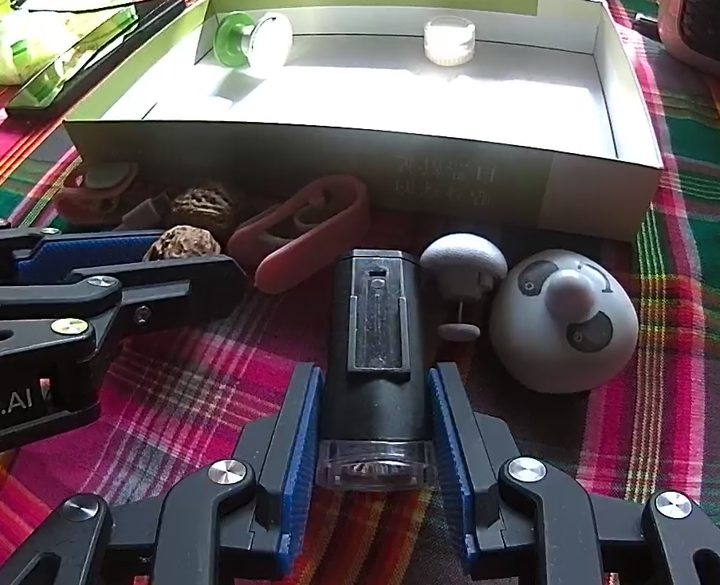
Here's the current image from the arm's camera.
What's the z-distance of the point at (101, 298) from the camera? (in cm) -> 9.5 cm
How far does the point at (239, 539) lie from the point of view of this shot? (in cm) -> 6.9 cm
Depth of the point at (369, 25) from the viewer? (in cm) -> 25.6 cm
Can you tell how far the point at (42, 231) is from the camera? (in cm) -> 13.3 cm
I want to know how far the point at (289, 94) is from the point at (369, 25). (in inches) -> 3.0 in
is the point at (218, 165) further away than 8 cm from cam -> Yes
